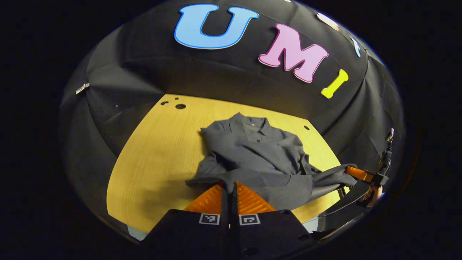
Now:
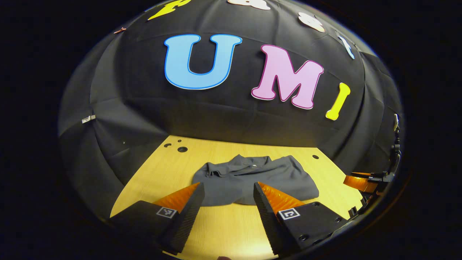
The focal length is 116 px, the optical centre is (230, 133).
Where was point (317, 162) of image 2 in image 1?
[308, 133]
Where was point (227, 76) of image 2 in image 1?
[238, 41]
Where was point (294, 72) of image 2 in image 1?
[301, 49]
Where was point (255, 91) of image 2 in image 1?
[262, 57]
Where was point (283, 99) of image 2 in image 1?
[287, 69]
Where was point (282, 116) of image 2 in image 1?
[283, 83]
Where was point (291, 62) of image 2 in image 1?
[300, 41]
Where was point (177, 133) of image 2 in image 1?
[174, 91]
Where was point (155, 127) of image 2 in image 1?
[152, 86]
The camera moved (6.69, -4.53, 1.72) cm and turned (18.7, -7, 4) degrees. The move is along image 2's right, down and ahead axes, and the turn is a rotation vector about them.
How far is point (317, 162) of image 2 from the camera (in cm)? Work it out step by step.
In image 1: (308, 133)
Lens distortion: too large to triangulate
Depth by eye ≈ 56.8 cm
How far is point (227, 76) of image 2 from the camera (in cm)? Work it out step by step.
In image 1: (238, 41)
Lens distortion: too large to triangulate
Depth by eye ≈ 43.8 cm
